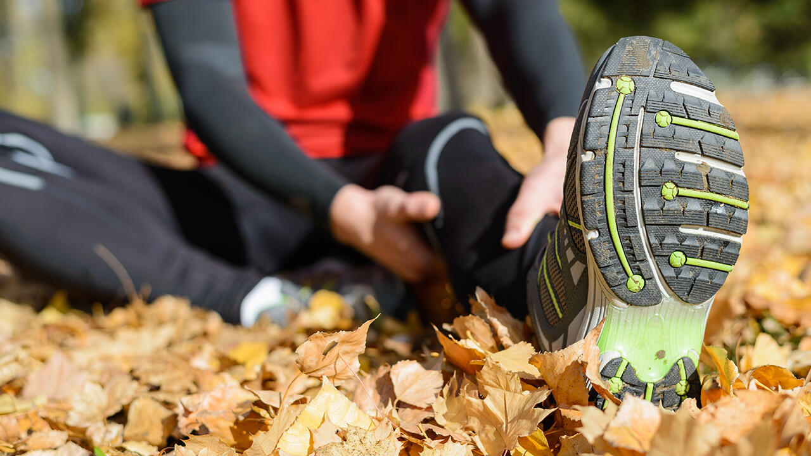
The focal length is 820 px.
The true width of the running shoe seen at [644, 221] is 0.125 m.
The width of the brown leaf seen at [503, 410] is 0.057 m.
Judging by eye, the running shoe seen at [644, 221] is 0.559 m from the camera.
